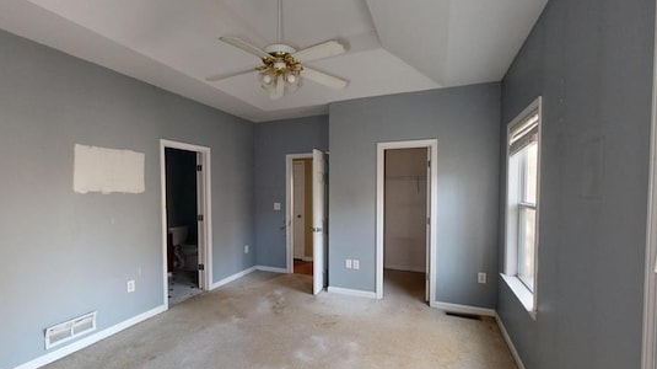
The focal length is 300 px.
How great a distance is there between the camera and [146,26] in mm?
2334

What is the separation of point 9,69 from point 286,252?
151 inches

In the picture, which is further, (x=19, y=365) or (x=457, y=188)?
(x=457, y=188)

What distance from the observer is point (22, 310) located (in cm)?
213

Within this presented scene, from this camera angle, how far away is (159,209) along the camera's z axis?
3.33m

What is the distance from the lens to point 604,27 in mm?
1312

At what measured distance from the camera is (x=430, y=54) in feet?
9.08

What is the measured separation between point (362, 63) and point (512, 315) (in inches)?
105

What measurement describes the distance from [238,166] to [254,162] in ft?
1.40

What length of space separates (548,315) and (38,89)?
155 inches

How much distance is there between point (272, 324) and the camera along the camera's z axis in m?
3.02

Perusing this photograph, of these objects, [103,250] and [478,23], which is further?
[103,250]

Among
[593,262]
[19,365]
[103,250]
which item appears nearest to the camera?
[593,262]

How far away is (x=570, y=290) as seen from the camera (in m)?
1.55

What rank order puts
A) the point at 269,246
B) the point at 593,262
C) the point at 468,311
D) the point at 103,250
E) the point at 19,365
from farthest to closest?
the point at 269,246 → the point at 468,311 → the point at 103,250 → the point at 19,365 → the point at 593,262

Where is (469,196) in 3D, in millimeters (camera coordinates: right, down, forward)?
(1582, 144, 3500)

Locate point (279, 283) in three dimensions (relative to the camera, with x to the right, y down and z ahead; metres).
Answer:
(-0.74, 1.47, 4.35)

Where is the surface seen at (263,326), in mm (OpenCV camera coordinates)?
(-672, 1453, 2967)

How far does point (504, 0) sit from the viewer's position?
1.96m

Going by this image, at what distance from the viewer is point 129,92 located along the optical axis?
303cm

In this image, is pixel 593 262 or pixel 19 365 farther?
pixel 19 365

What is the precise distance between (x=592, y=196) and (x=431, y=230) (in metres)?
2.31

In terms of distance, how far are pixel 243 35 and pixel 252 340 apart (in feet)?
9.03
